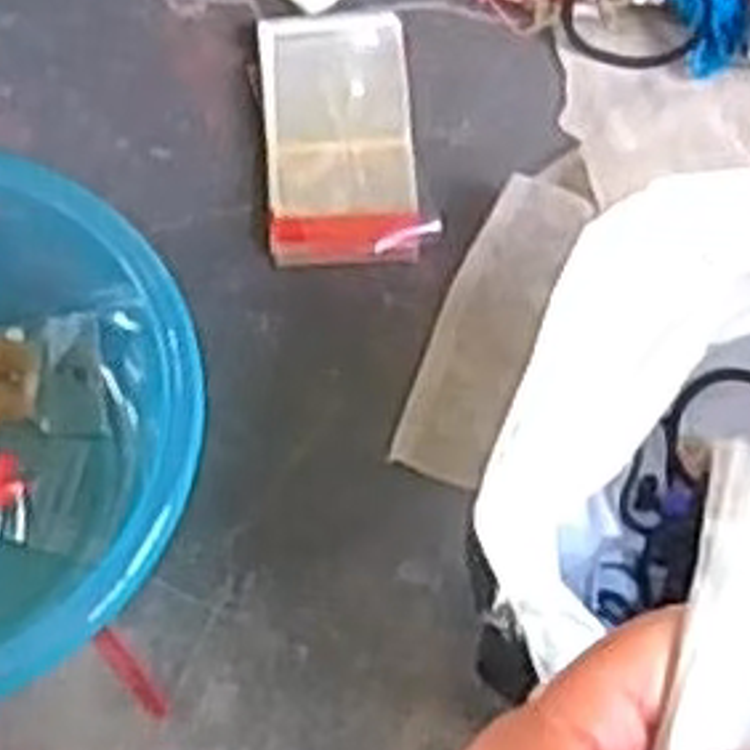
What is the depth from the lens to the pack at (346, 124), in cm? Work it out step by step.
Opposite edges: (349, 12), (349, 264)
Actual size parallel to the image plane: about 11.2 cm
Apparent size = 264 - 12 = 252 px
Focal length: about 1700 px
Depth = focal length * actual size / apparent size = 1700 * 11.2 / 252 = 75.6 cm
